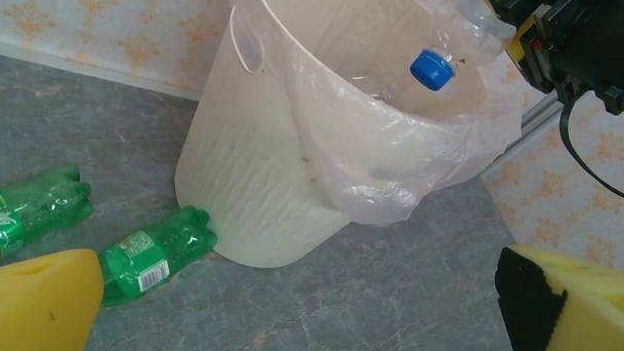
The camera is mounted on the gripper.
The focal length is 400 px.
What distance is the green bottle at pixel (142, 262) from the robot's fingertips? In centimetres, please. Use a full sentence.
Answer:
From the end effector fingertips to the green bottle at pixel (142, 262) it is 32.6 centimetres.
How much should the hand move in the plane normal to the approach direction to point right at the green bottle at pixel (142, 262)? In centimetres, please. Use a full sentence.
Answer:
Aligning the claw with the green bottle at pixel (142, 262) in the gripper's own frame takes 14.2 centimetres left and 20.9 centimetres down.
